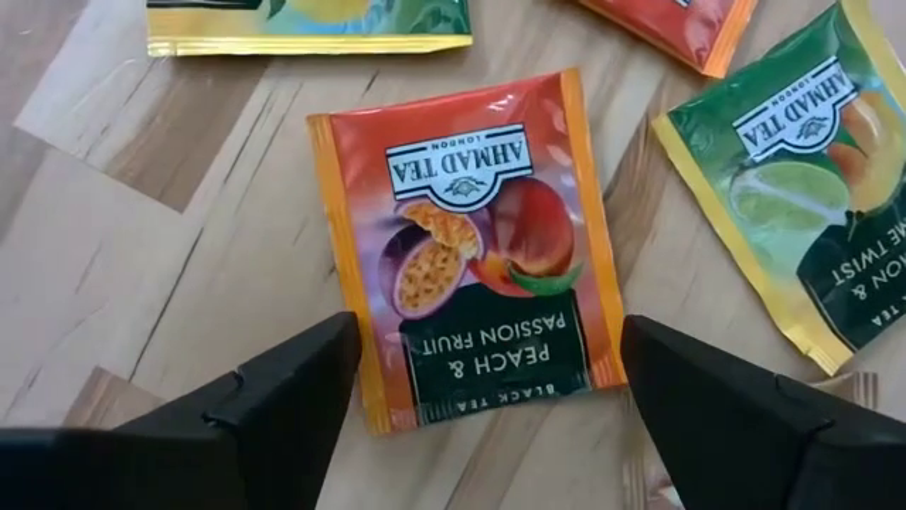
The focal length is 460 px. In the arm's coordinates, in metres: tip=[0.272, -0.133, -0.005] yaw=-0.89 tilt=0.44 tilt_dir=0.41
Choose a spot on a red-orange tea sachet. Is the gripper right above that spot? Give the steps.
Red-orange tea sachet: at (474, 248)
Spot straight below the gripper: (498, 338)
Gap right in the image ≈ -0.006 m
Gap up in the image ≈ 0.021 m
Image right, in the arm's axes = (cos(yaw), sin(yaw)) = (cos(-0.89), sin(-0.89)) = (0.629, -0.777)
Image up, in the arm's axes = (-sin(yaw), cos(yaw)) = (0.777, 0.629)
Move = gap right * image right + gap up * image up = -0.006 * (0.629, -0.777) + 0.021 * (0.777, 0.629) = (0.013, 0.018) m
Goal = tip + move = (0.272, -0.133) + (0.013, 0.018) = (0.285, -0.115) m
Length of the move = sqrt(0.013^2 + 0.018^2) = 0.022 m
Lined up (within 0.02 m)? 0.022 >= 0.02, so no
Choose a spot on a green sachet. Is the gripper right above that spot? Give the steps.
Green sachet: at (807, 184)
Spot straight below the gripper: (498, 338)
Gap right in the image ≈ 0.076 m
Gap up in the image ≈ 0.036 m
Image right, in the arm's axes = (cos(yaw), sin(yaw)) = (cos(-0.89), sin(-0.89)) = (0.629, -0.777)
Image up, in the arm's axes = (-sin(yaw), cos(yaw)) = (0.777, 0.629)
Move = gap right * image right + gap up * image up = 0.076 * (0.629, -0.777) + 0.036 * (0.777, 0.629) = (0.076, -0.036) m
Goal = tip + move = (0.272, -0.133) + (0.076, -0.036) = (0.348, -0.169) m
Length of the move = sqrt(0.076^2 + (-0.036)^2) = 0.084 m
Lined up (within 0.02 m)? 0.084 >= 0.02, so no
